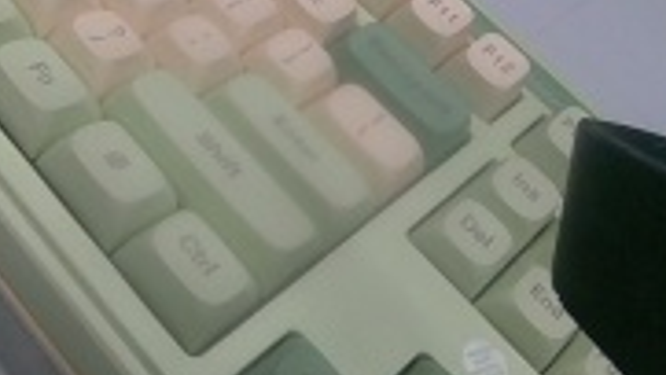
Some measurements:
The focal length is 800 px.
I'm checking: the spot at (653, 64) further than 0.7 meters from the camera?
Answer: Nope
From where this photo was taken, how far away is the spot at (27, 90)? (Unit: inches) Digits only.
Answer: 5.6
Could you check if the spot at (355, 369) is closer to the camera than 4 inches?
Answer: Nope
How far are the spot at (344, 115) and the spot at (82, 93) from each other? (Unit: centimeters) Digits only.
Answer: 5.8
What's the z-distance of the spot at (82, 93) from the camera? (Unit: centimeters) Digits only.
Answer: 14.8
